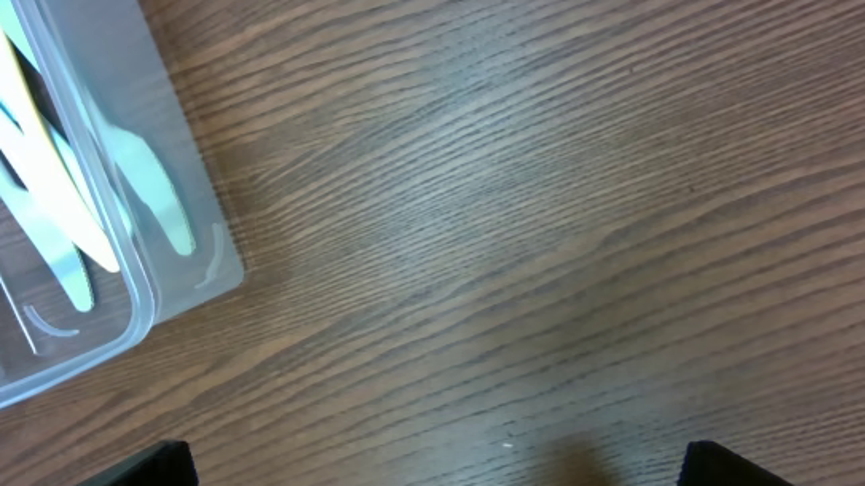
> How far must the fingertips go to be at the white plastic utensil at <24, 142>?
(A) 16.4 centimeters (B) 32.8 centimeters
B
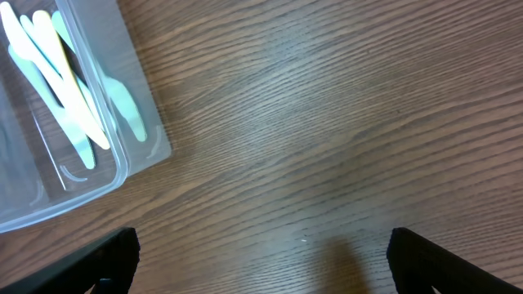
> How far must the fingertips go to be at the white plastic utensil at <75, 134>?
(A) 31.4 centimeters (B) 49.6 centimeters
A
